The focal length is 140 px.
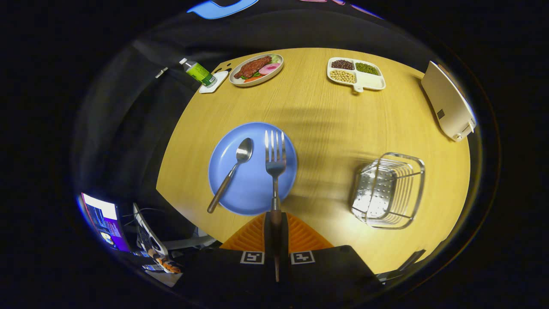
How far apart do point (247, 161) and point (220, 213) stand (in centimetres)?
15.9

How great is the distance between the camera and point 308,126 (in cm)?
28.1

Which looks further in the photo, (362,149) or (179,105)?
(179,105)

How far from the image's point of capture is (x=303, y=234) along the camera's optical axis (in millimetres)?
95

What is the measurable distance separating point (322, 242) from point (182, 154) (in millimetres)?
489

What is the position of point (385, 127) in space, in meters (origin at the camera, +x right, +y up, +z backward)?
(0.226, 0.078, -0.223)

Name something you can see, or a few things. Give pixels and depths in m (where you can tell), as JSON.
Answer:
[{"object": "fork", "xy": [275, 161]}, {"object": "spoon", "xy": [231, 171], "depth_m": 0.290}, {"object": "wooden table", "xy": [326, 120], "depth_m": 0.271}, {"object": "blue plate", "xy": [240, 189], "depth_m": 0.282}, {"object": "laptop", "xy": [103, 220]}, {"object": "white appliance", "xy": [448, 103]}]

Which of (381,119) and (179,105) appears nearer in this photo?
(381,119)

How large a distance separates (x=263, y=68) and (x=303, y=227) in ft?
1.672

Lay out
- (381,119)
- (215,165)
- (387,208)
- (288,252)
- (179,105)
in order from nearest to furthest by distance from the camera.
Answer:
(288,252) < (387,208) < (381,119) < (215,165) < (179,105)

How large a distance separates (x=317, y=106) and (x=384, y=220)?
0.999ft

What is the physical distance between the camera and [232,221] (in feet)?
0.892

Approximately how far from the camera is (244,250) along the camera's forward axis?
72mm

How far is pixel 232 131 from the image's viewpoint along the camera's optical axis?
312mm

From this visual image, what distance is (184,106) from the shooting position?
0.781 meters

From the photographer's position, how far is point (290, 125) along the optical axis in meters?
0.296

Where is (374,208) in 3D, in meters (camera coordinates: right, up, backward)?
(0.171, -0.097, -0.190)

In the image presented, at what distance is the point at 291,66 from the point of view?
1.195 feet
